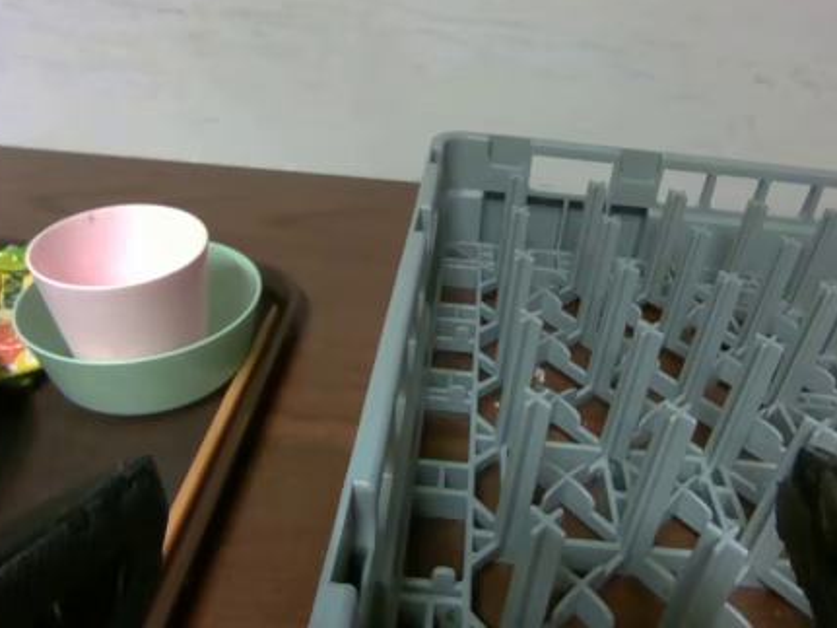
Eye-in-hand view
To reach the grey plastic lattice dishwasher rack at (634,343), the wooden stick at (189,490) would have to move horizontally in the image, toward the right.
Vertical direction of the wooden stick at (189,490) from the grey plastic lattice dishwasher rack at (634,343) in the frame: down
